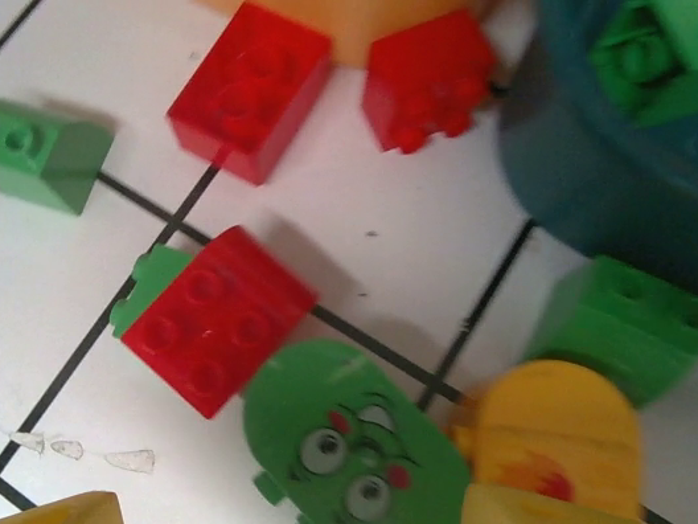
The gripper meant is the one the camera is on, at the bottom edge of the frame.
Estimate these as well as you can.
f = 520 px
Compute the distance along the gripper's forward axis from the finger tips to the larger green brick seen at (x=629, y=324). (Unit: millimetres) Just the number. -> 51
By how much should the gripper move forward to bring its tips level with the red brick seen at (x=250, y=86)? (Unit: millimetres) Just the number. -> 109
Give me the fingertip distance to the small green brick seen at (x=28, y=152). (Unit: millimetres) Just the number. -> 125
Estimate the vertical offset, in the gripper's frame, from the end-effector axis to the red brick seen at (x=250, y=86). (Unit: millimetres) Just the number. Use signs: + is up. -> 66
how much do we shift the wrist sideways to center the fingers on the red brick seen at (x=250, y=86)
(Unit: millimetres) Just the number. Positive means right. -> -11
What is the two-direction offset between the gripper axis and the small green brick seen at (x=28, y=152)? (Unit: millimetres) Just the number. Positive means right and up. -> -74, 50
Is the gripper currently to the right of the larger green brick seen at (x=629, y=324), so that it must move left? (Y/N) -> N
